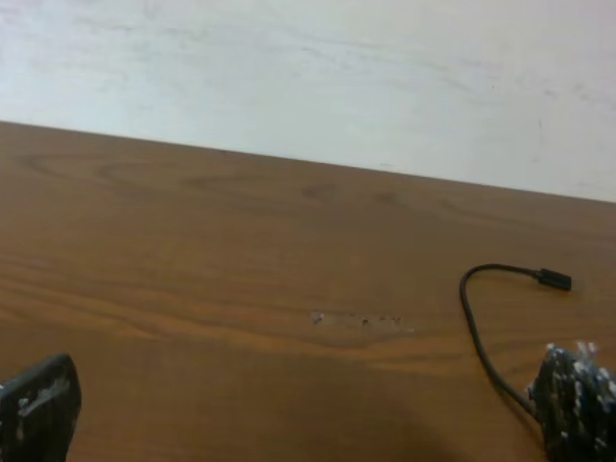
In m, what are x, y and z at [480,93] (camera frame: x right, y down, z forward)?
(0.213, -0.170, 0.567)

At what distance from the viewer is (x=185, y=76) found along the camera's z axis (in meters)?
0.56

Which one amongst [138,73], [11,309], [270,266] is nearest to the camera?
[11,309]

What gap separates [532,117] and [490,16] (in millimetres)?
138

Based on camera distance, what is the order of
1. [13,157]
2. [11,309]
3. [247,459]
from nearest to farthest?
1. [247,459]
2. [11,309]
3. [13,157]

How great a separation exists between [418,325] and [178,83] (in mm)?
413

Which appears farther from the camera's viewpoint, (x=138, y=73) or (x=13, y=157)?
(x=138, y=73)

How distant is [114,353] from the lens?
0.986 ft

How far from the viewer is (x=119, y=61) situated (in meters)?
0.56

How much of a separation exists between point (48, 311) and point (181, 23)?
36.9 cm

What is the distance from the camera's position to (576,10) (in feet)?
1.71

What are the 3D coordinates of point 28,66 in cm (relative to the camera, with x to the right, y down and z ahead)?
(-35.2, -20.7, 56.2)

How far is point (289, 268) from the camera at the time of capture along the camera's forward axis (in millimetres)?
407

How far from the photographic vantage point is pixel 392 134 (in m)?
0.59

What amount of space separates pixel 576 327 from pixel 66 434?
0.41m

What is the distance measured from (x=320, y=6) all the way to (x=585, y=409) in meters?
0.53

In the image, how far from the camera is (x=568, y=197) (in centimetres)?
63.0

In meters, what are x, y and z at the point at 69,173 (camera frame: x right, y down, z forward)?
(-0.267, -0.065, 0.502)

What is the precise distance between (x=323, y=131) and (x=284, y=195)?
0.12 metres

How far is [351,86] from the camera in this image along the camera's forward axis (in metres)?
0.56

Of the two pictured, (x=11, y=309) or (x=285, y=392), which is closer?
(x=285, y=392)

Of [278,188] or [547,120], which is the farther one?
[547,120]

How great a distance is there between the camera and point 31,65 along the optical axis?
0.56 metres
